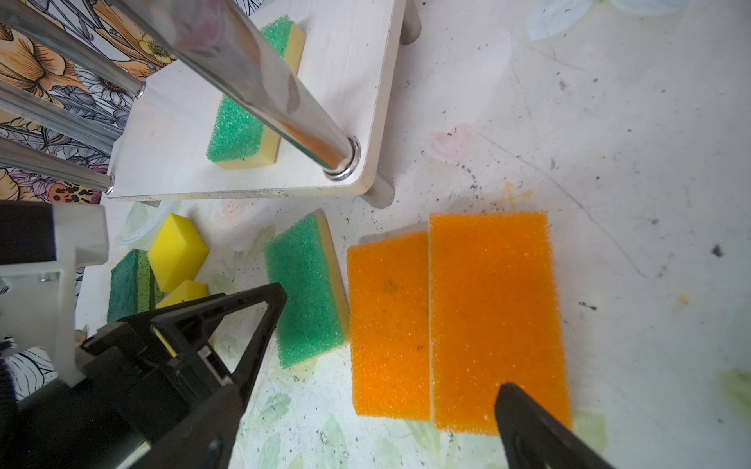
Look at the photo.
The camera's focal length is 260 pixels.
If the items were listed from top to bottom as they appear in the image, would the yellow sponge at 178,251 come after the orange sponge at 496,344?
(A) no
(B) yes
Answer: A
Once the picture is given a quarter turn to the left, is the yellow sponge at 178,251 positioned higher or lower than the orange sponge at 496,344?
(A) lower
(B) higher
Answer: A
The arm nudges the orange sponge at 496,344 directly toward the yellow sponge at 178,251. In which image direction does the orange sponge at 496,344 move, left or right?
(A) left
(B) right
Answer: A
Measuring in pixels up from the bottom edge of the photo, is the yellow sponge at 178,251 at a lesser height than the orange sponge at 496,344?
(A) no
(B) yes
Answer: A
